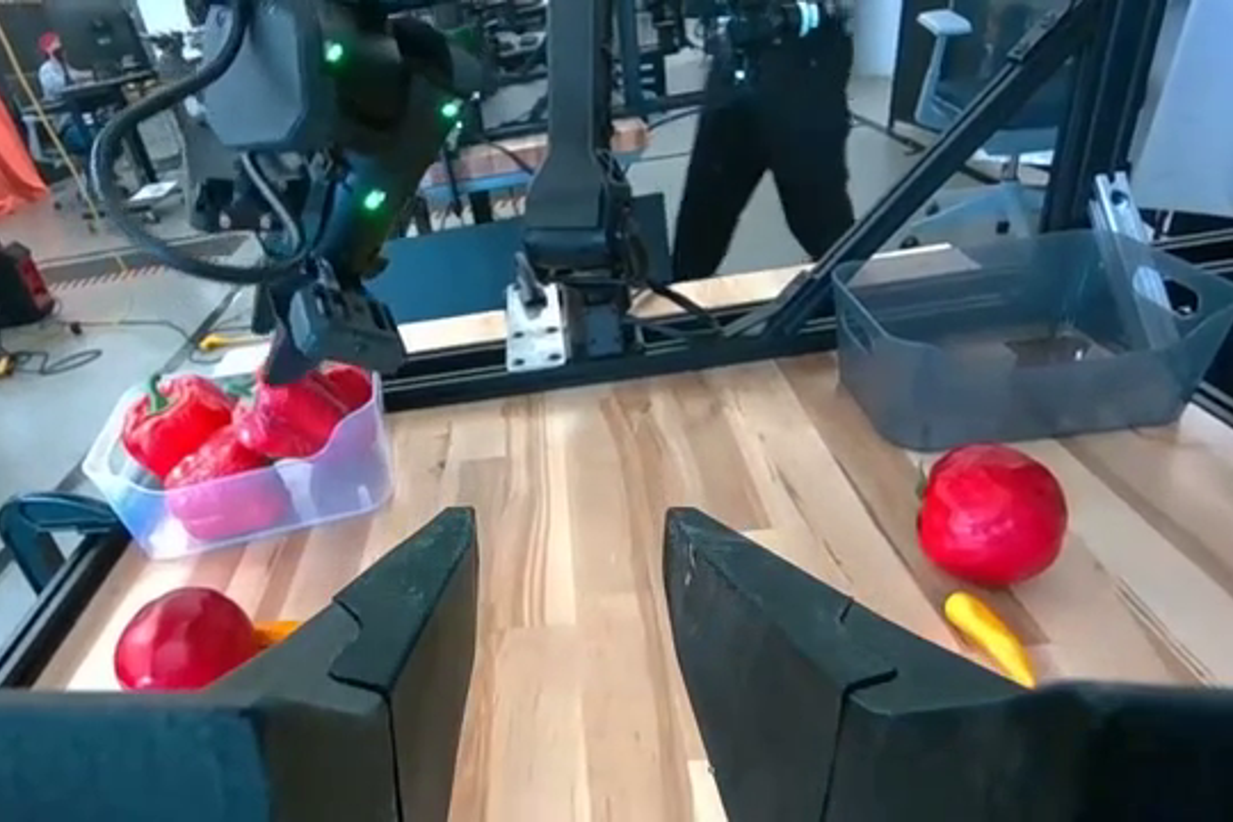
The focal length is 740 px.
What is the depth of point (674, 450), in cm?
52.0
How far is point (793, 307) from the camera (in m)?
0.59
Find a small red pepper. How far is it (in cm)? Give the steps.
Location: (179, 414)
Endpoints: (133, 457), (209, 381)
Apparent size = √((209 − 133)² + (457 − 381)²) = 107 px
True size ≈ 7.4 cm
Distance = focal length × true size / apparent size = 740 × 7.4 / 107 = 51.2 cm
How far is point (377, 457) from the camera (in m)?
0.51
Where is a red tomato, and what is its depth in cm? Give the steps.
Location: (992, 517)
Endpoints: (976, 583), (1010, 448)
Apparent size = √((1010 − 976)² + (583 − 448)²) = 139 px
True size ≈ 6.9 cm
Distance = focal length × true size / apparent size = 740 × 6.9 / 139 = 36.7 cm
